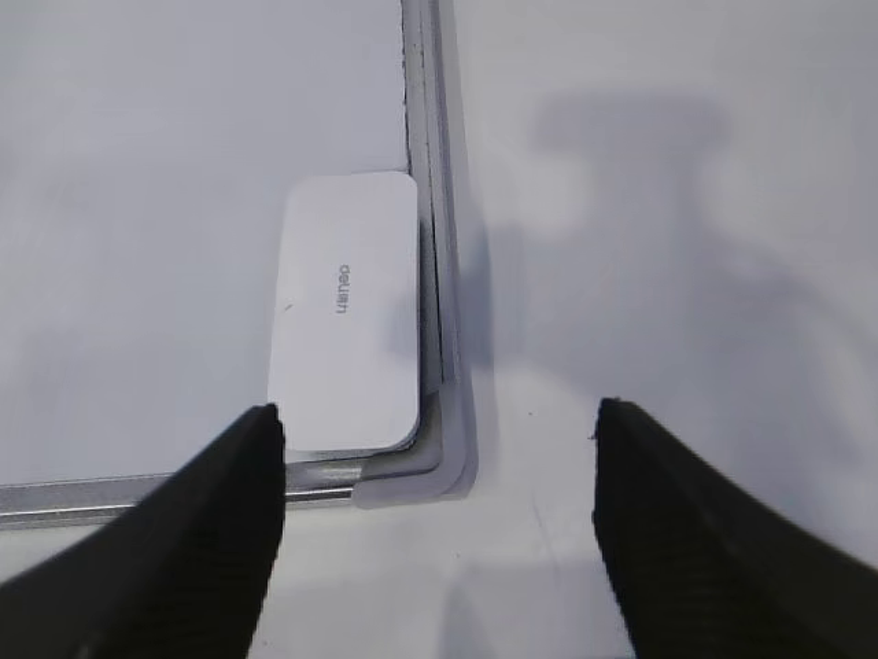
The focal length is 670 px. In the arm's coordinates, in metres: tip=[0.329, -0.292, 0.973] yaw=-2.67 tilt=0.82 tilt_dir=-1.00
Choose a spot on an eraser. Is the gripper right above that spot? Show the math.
Eraser: at (347, 313)
Where the gripper would land: (471, 523)
Gap right in the image: about -0.049 m
Gap up in the image: about 0.082 m
Image right, in the arm's axes = (cos(yaw), sin(yaw)) = (cos(-2.67), sin(-2.67)) = (-0.891, -0.454)
Image up, in the arm's axes = (-sin(yaw), cos(yaw)) = (0.454, -0.891)
Move = gap right * image right + gap up * image up = -0.049 * (-0.891, -0.454) + 0.082 * (0.454, -0.891) = (0.081, -0.051) m
New position = tip + move = (0.329, -0.292) + (0.081, -0.051) = (0.410, -0.343) m
Length of the move = sqrt(0.081^2 + (-0.051)^2) = 0.096 m
Lined up (within 0.02 m)? 0.096 >= 0.02, so no
